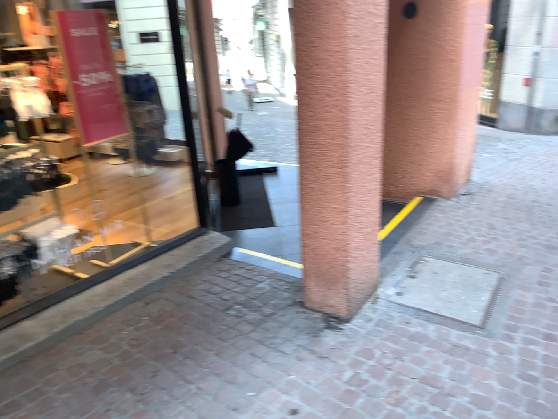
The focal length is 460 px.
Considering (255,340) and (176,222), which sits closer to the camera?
(255,340)

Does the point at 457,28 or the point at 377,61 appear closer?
the point at 377,61

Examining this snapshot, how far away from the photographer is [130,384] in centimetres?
216

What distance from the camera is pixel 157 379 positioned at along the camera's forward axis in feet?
7.17

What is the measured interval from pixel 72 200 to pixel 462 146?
147 inches

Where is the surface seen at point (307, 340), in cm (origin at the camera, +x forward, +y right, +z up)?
(249, 18, -70)

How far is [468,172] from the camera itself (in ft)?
15.7

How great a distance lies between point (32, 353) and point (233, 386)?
1042 millimetres

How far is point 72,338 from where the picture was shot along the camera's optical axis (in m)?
2.46

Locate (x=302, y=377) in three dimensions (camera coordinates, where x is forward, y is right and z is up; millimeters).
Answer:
(2197, 137, -797)

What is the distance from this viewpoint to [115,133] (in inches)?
122

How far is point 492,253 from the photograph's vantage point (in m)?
3.51

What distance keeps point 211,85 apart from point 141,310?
1643 mm

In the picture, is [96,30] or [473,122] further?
[473,122]

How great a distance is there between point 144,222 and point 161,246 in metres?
1.52

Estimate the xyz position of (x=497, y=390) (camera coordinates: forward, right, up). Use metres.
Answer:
(2.11, 1.02, -0.83)

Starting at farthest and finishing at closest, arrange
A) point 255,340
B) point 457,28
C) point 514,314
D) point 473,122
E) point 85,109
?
point 473,122
point 457,28
point 85,109
point 514,314
point 255,340

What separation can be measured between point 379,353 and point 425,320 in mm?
458

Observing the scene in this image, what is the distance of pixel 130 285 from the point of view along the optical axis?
288cm

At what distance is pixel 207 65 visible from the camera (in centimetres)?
328

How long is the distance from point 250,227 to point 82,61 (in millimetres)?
2337

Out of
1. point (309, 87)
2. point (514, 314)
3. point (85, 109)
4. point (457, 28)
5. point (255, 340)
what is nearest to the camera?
point (309, 87)

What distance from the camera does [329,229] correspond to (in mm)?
2529
